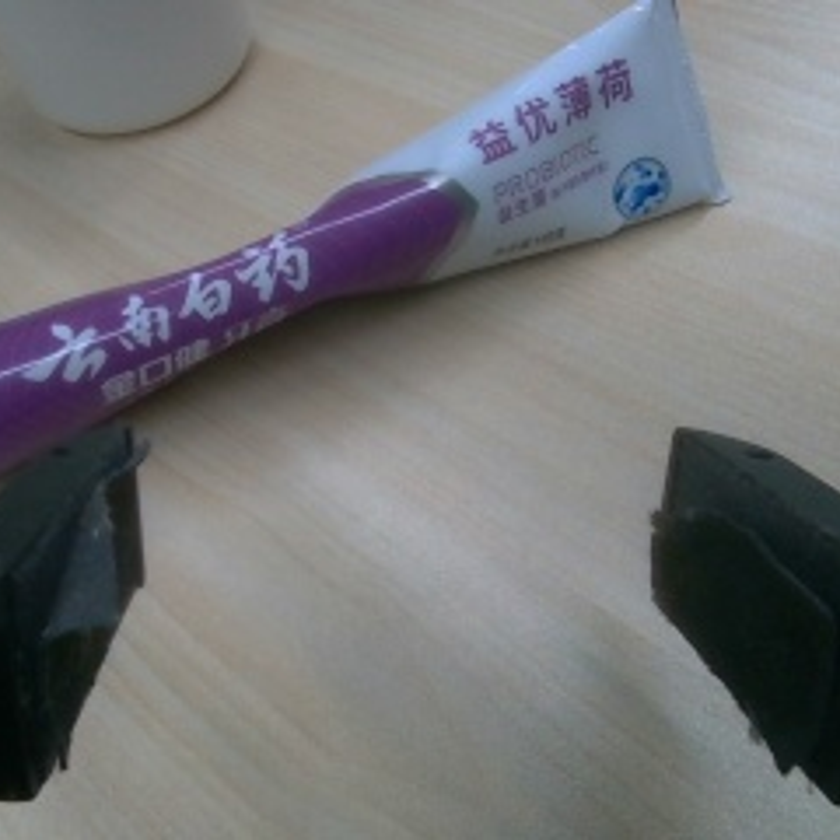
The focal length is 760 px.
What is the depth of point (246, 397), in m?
0.159
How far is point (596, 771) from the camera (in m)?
0.113
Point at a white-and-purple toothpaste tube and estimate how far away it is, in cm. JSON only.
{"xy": [572, 155], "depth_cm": 14.7}
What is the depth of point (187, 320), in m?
0.137
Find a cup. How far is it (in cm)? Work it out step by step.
Pixel: (120, 61)
Endpoints: (8, 66), (239, 66)
Size in pixels = 239 - 8 = 231 px
True size ≈ 6.1 cm
Distance = focal length * true size / size in pixels = 760 * 6.1 / 231 = 20.1 cm
